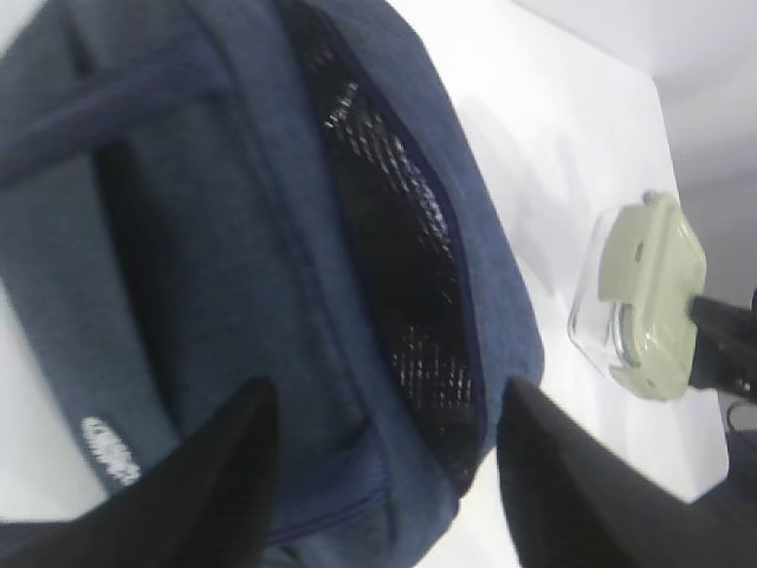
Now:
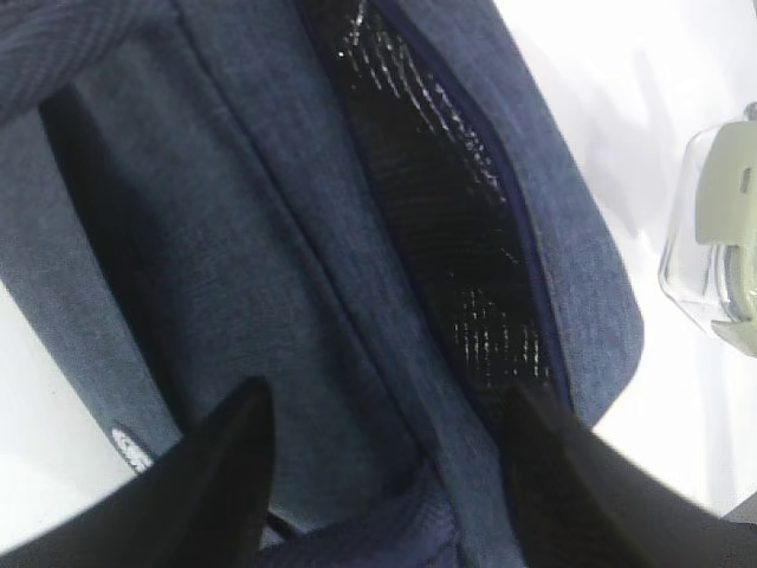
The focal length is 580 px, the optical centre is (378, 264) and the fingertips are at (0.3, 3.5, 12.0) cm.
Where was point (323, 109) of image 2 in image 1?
[318, 161]
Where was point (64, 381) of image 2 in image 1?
[40, 376]
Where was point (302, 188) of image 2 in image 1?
[301, 215]
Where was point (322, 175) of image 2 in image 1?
[313, 209]
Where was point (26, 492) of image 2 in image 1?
out of view
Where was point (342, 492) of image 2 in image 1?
[304, 450]
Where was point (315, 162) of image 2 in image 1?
[310, 198]
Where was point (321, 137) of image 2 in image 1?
[315, 181]
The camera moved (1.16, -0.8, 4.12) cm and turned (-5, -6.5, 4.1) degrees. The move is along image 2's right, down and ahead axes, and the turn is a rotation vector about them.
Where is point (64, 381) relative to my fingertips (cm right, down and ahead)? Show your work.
Match in image 1: (40, 376)
Lens distortion: small
Without the rotation = (40, 376) rotated by (5, 6.5, -4.1) degrees = (133, 339)
Disparity in x = 133 − 64 = 69 px
Pixels from centre = 133 − 378 = -245 px
Depth = (focal length × move right − pixels from centre × move ahead) / disparity = (580 × 1.16 − (-245) × 4.12) / 69 = (672.8 − (-1009.4)) / 69 = 1682.2 / 69 = 24.4 cm
Right of the camera ≈ -13.1 cm
Down from the camera ≈ 4.8 cm
Offset = (right, down, depth) − fingertips = (-13.1, 4.8, 24.4) − (0.3, 3.5, 12.0) = (-13.4, 1.3, 12.4) cm
Between the fingers? no
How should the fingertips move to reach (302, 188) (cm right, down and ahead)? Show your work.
Match in image 1: (301, 215)
Lens distortion: small
Without the rotation = (301, 215) rotated by (5, 6.5, -4.1) degrees = (362, 167)
Disparity in x = 362 − 302 = 60 px
Pixels from centre = 362 − 378 = -16 px
Depth = (focal length × move right − pixels from centre × move ahead) / disparity = (580 × 1.16 − (-16) × 4.12) / 60 = (672.8 − (-65.92)) / 60 = 738.72 / 60 = 12.3 cm
Right of the camera = (x − centre x) × depth / focal length = (302 − 378) × 12.3 / 580 = -1.6 cm
Down from the camera = (y − centre y) × depth / focal length = (188 − 264) × 12.3 / 580 = -1.6 cm
Offset = (right, down, depth) − fingertips = (-1.6, -1.6, 12.3) − (0.3, 3.5, 12.0) = (-1.9, -5.1, 0.3) cm
Between the fingers? no
